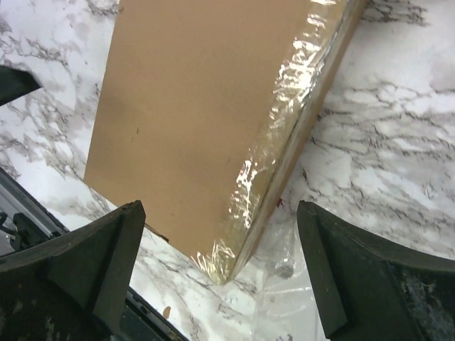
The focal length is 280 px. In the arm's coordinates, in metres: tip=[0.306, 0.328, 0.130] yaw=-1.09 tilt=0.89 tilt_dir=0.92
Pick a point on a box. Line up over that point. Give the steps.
Box: pixel (206, 117)
Going straight down, the gripper lands at: (255, 194)
Error right in the picture ≈ -0.038 m
Error up in the picture ≈ 0.055 m
Picture right, in the arm's axes = (cos(yaw), sin(yaw)) = (cos(-1.09), sin(-1.09)) = (0.462, -0.887)
Picture up, in the arm's axes = (-sin(yaw), cos(yaw)) = (0.887, 0.462)
Move = error right · picture right + error up · picture up = -0.038 · (0.462, -0.887) + 0.055 · (0.887, 0.462) = (0.031, 0.059) m
Target = tip + move = (0.306, 0.328) + (0.031, 0.059) = (0.337, 0.387) m
Length of the move = √(0.031² + 0.059²) = 0.067 m
Lined up already (within 0.02 m)? 0.067 ≥ 0.02, so no
